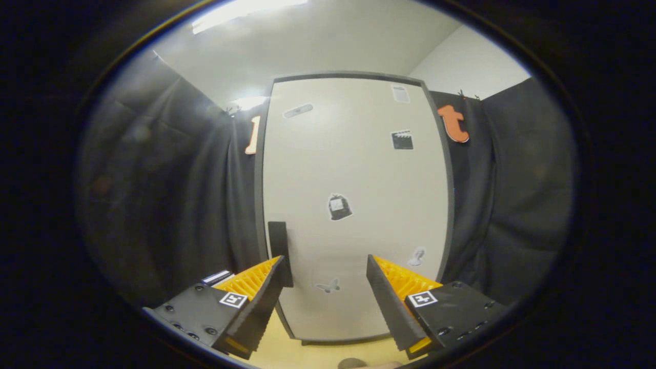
Q: For the point at x=419, y=113 and the point at x=229, y=152, whose distance to the camera is larger?
A: The point at x=229, y=152 is further away.
Q: What's the distance to the shoe cabinet door at x=353, y=205 from the camera position? Roughly is fine.
A: Somewhere near 26 cm.
Q: Is the distance from the camera to the point at x=208, y=108 greater than the distance to the point at x=446, y=205? Yes or no?
A: Yes
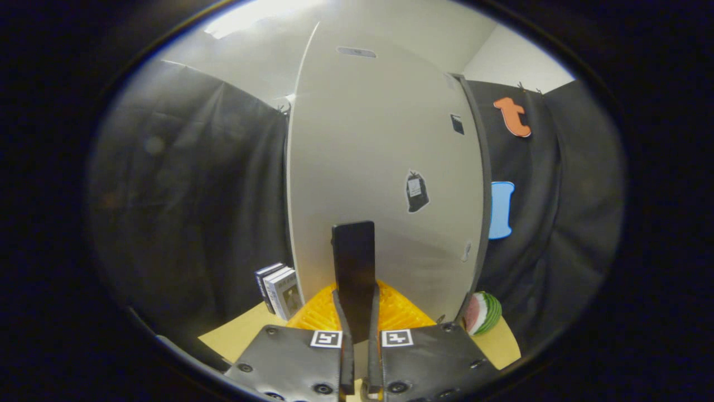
Q: For the point at x=234, y=203 and the watermelon-slice toy at x=482, y=312, whose distance to the camera is larger?
A: The point at x=234, y=203 is further away.
Q: What's the distance to the point at x=209, y=197 from the camera position? Roughly is fine.
A: Somewhere near 59 cm.
Q: Is the distance from the camera to the point at x=220, y=139 greater than the distance to the point at x=241, y=276? Yes or no?
A: No
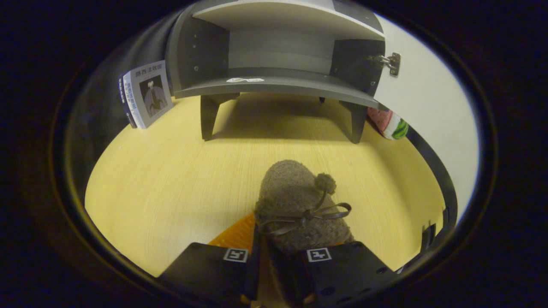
Q: For the yellow wooden tabletop at x=171, y=179 and the point at x=228, y=225, whose distance to the camera is larger?
A: The yellow wooden tabletop at x=171, y=179 is further away.
Q: What's the distance to the grey shoe cabinet at x=274, y=64 from the camera position? Roughly is fine.
A: Somewhere near 35 cm.
Q: Is the distance from the camera to the point at x=373, y=201 greater than the distance to the point at x=175, y=223? Yes or no?
A: Yes
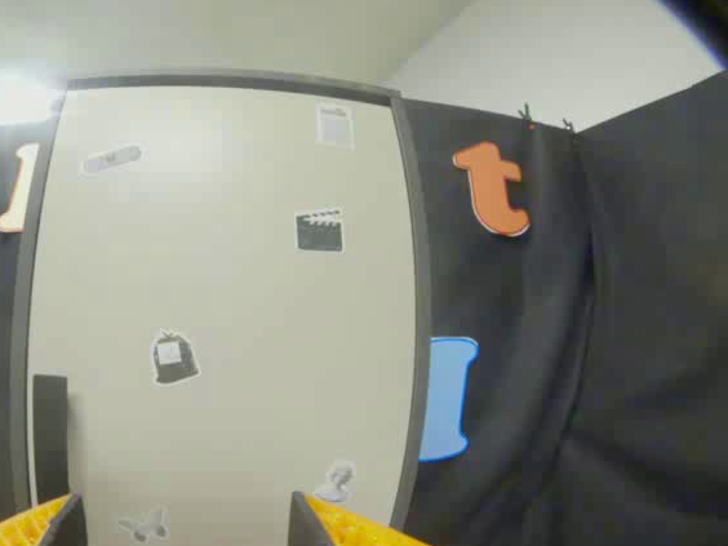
Q: For the point at x=493, y=190 and the point at x=414, y=536, whose distance to the camera is larger?
A: The point at x=493, y=190 is further away.
Q: What's the distance to the point at x=436, y=331 from the camera position? Roughly is fine.
A: Somewhere near 89 cm.
Q: Is the distance from the camera to the point at x=493, y=150 greater than the distance to the point at x=458, y=405? Yes or no?
A: Yes
